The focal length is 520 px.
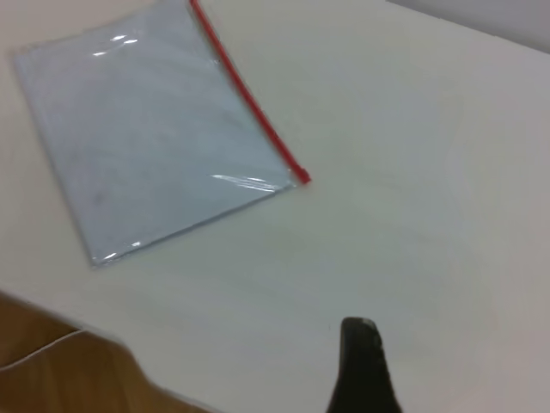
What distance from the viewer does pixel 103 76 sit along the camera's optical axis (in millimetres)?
613

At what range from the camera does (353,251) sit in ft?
1.709

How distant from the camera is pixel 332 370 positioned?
1.508ft

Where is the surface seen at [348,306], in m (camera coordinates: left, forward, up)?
(-0.073, 0.491, -0.090)

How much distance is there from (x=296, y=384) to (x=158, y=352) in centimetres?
12.3

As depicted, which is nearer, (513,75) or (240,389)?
(240,389)

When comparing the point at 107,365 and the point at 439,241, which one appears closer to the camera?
the point at 439,241

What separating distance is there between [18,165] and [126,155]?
10.8 cm

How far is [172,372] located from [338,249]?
0.195 meters

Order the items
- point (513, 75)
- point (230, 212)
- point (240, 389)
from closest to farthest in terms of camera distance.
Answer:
point (240, 389)
point (230, 212)
point (513, 75)

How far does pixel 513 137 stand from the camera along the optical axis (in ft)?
2.012

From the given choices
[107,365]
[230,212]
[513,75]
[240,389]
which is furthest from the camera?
[107,365]

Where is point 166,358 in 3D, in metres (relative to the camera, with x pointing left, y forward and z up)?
(0.090, 0.455, -0.128)

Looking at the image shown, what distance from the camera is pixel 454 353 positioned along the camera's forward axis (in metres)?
0.476

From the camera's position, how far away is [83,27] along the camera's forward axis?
0.653 metres

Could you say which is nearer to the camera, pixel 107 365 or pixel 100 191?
pixel 100 191

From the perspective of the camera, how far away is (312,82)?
63.5 cm

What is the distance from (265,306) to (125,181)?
196 mm

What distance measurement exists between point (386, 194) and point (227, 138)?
185mm

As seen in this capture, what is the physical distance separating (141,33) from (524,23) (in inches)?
19.61

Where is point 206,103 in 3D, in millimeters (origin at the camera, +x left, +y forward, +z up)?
(73, 604, 124)

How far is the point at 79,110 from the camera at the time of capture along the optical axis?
584 mm

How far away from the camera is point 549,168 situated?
1.944 ft
